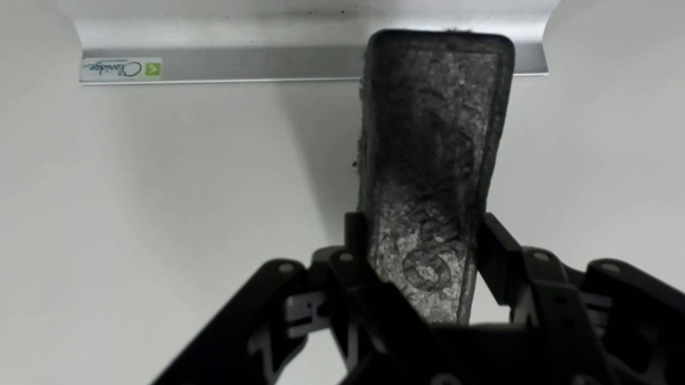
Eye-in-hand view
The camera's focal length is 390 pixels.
Prompt: The point at (307, 19) vs the point at (499, 236), which is nearer the lens? Reply in plain English.
Response: Closer: the point at (499, 236)

Prompt: For this image, determine the depth of the point at (62, 266). Reply in plain English.
Response: The camera is 23.1cm from the point at (62, 266).

Prompt: What's the camera's distance to the point at (577, 188)? Reply in plain English.
Response: Close to 24.9cm.

Prompt: I want to know how far the point at (322, 71) is from the camera. Reply in plain English.
Response: It's about 26.7cm away.

Prompt: How far apart are the point at (322, 71) and the point at (635, 118) in real space, point to point? Reply in plain English.
Response: Just about 21.4cm.

Prompt: Not the pixel distance, the real one: how far is the point at (173, 114) from the point at (62, 266)? Reply in plain English.
Response: Straight line: 11.2cm.

Prompt: Say the depth of the point at (173, 114). Reply in plain English.
Response: It's roughly 25.6cm from the lens.

Prompt: How far is the point at (307, 19) located from the point at (499, 236)? Reply in plain English.
Response: Roughly 19.6cm.

